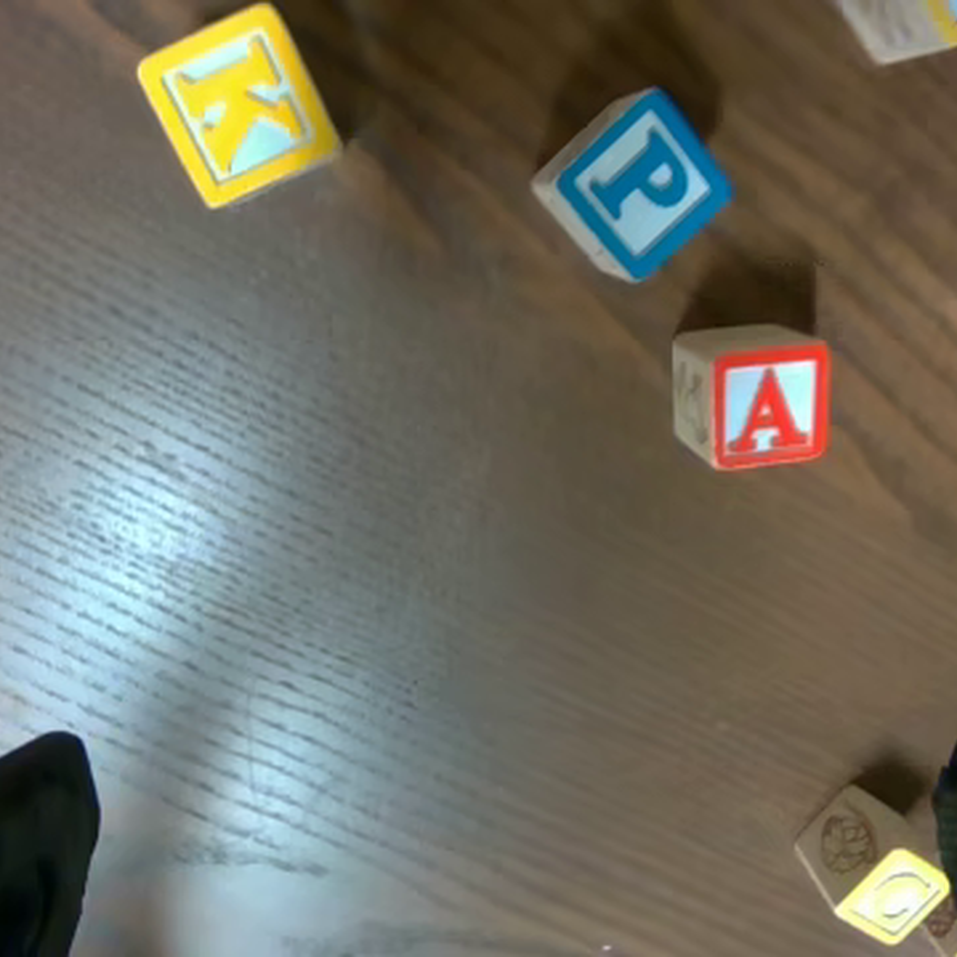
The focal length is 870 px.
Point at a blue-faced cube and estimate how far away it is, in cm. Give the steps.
Position in the image: (628, 187)
Edge pixels: (586, 131), (687, 240)
Span in pixels = √((687 - 586)² + (240 - 131)²) = 149 px
Physical span ≈ 3.2 cm
Distance = focal length × physical span / span in pixels = 870 × 3.2 / 149 = 18.7 cm
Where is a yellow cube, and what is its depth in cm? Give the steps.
Position in the image: (227, 83)
Edge pixels: (171, 140), (307, 74)
Span in pixels = √((307 - 171)² + (140 - 74)²) = 151 px
Physical span ≈ 3.0 cm
Distance = focal length × physical span / span in pixels = 870 × 3.0 / 151 = 17.3 cm
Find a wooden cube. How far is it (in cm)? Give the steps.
Position in the image: (753, 368)
Edge pixels: (750, 328), (750, 466)
Span in pixels = 466 - 328 = 138 px
Physical span ≈ 3.4 cm
Distance = focal length × physical span / span in pixels = 870 × 3.4 / 138 = 21.4 cm
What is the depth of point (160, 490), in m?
0.223
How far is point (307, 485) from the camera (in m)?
0.228
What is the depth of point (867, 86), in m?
0.216
